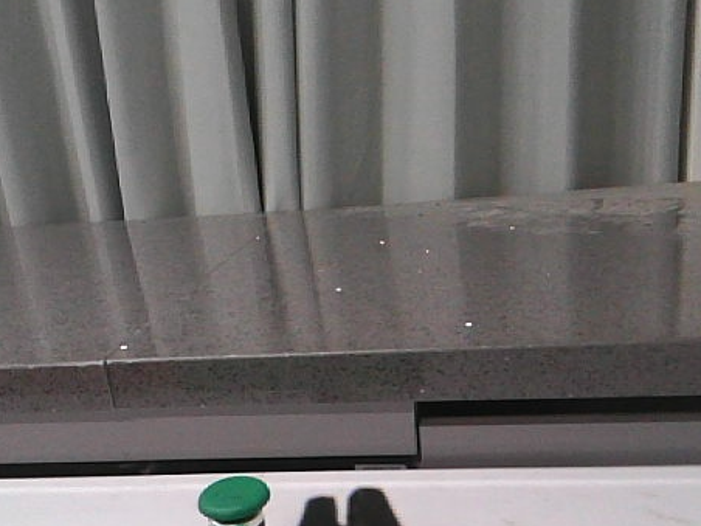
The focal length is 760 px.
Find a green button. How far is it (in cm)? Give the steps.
Pixel: (230, 500)
Edges: (199, 499), (267, 499)
Apparent size = 267 - 199 = 68 px
Actual size ≈ 3.6 cm
Depth = focal length × actual size / apparent size = 760 × 3.6 / 68 = 40.2 cm
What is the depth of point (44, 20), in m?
1.004
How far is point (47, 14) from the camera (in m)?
0.996
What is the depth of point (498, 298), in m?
0.625
